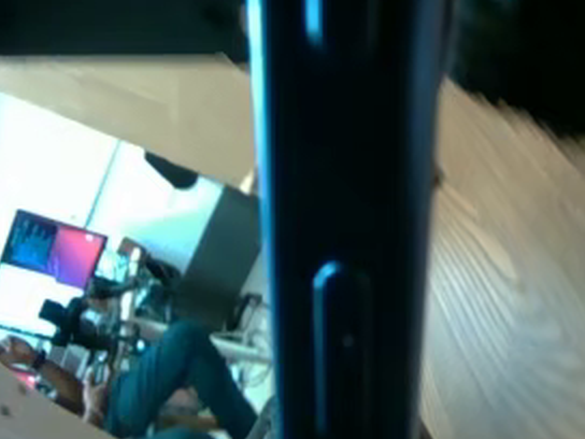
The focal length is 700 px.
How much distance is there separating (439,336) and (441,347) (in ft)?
0.038

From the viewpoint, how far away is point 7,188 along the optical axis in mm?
3583

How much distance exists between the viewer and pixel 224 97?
0.859 meters

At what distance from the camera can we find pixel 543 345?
1.496 ft

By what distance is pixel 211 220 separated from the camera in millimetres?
3717

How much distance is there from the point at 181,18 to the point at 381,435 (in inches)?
3.46

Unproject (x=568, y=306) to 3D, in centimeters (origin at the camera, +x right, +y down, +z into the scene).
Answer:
(18.1, 5.7, 44.3)

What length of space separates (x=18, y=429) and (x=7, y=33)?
0.276 metres

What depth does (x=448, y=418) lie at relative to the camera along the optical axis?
0.532 m

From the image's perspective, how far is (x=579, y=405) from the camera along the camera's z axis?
0.406 m

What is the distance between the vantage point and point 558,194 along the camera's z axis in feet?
1.626

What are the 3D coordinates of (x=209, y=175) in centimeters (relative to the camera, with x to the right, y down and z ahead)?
(-10.3, -5.8, 91.1)

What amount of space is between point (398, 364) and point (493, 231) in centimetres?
52.7

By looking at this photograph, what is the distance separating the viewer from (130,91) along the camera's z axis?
0.848 meters

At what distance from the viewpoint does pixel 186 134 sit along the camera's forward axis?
0.880 m

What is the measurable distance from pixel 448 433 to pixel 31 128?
138.31 inches

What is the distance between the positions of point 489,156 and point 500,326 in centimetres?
17.0

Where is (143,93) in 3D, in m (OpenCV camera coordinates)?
(-0.176, -0.151, 0.850)
